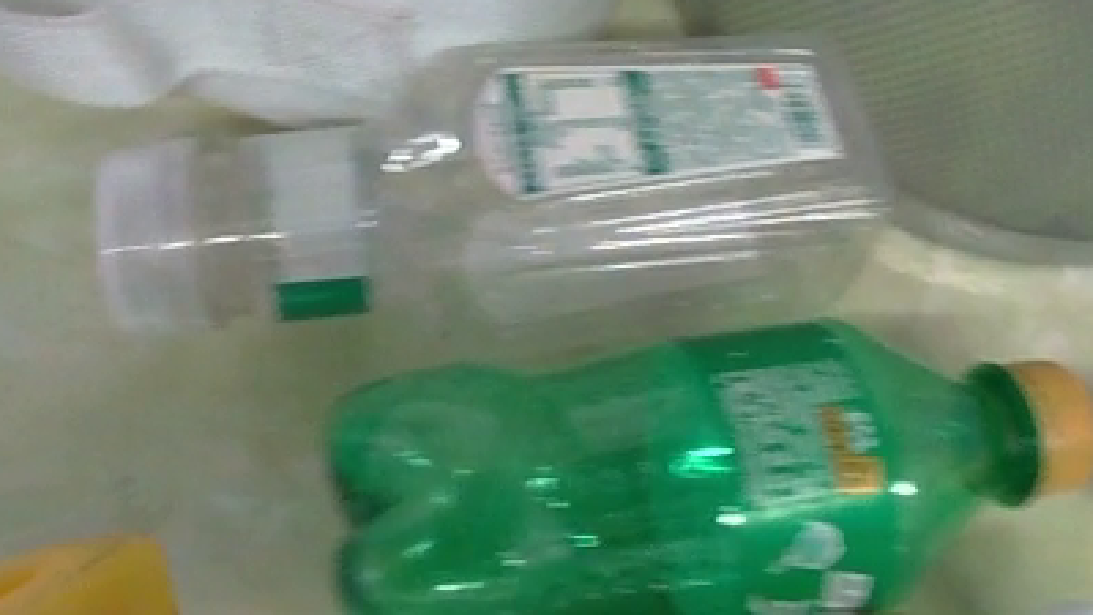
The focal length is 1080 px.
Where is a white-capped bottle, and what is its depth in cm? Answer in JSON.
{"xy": [616, 192], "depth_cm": 21.7}
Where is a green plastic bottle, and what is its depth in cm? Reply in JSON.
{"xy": [750, 482], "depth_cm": 19.1}
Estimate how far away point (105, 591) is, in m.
0.084
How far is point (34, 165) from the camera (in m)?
0.253
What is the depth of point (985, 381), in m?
0.236
